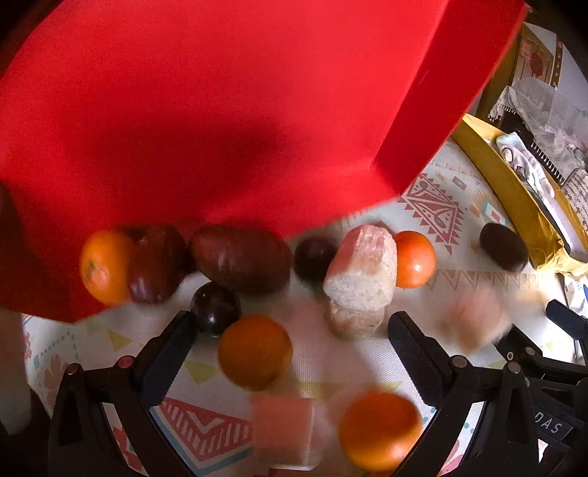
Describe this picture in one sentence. A robot gripper's black fingers are over a patterned tablecloth scattered with small orange, dark brown and pale food-like items, with a large red tray-like object tilted above them.
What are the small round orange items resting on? They are resting on a patterned tablecloth.
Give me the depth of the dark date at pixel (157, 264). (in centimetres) around 9.4 cm
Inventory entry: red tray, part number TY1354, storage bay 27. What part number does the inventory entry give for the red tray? The part number for the red tray is TY1354.
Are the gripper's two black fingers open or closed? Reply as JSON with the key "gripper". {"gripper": "open"}
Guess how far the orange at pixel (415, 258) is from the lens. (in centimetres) around 10.6 cm
